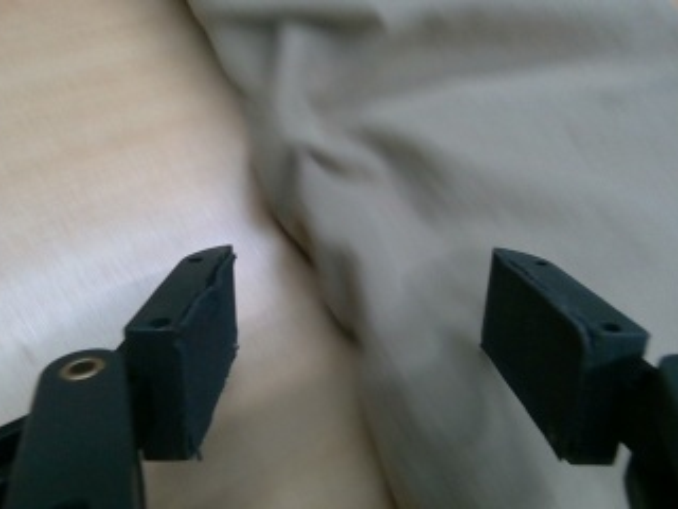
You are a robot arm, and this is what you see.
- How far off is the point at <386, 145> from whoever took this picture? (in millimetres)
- 148 millimetres.
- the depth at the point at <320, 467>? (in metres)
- 0.116 metres.
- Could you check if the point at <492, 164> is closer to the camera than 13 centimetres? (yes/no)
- No.
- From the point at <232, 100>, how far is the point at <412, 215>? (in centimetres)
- 7.3 centimetres.
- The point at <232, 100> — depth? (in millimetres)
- 156 millimetres.
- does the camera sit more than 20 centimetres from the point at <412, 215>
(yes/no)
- No.
